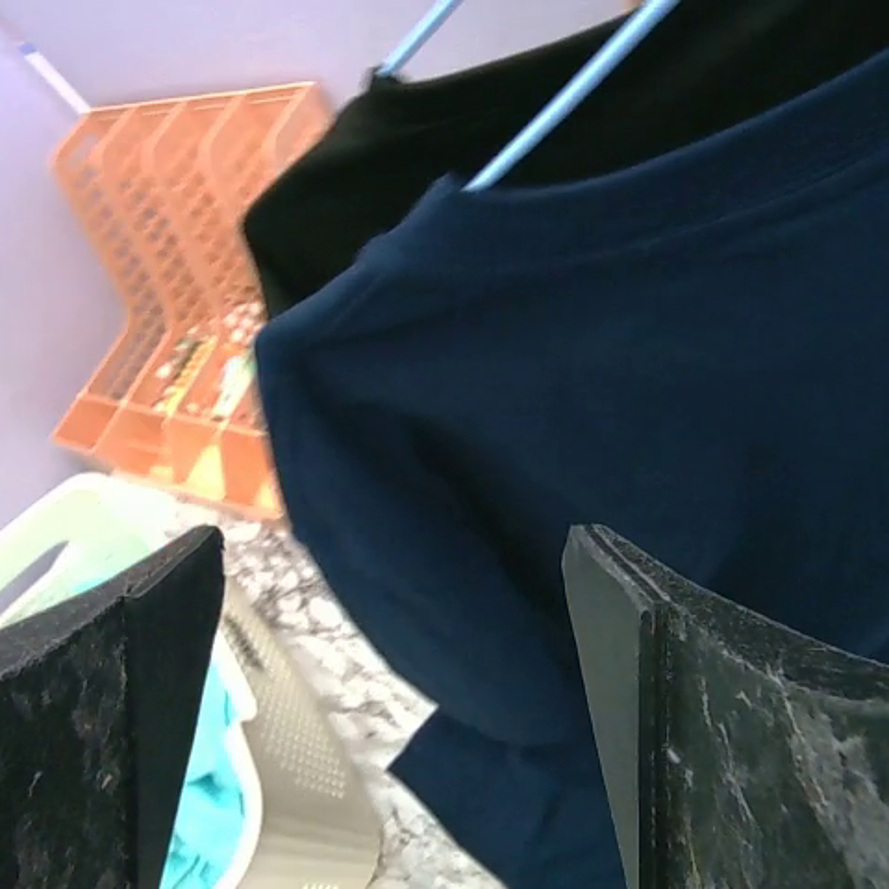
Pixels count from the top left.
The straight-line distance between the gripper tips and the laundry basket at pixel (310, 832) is 0.378 meters.
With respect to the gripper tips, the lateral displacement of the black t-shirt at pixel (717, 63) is 0.108 meters right.
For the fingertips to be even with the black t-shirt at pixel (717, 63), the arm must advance 0.173 meters.
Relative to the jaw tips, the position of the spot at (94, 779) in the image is lower.
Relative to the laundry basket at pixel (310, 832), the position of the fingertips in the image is higher.
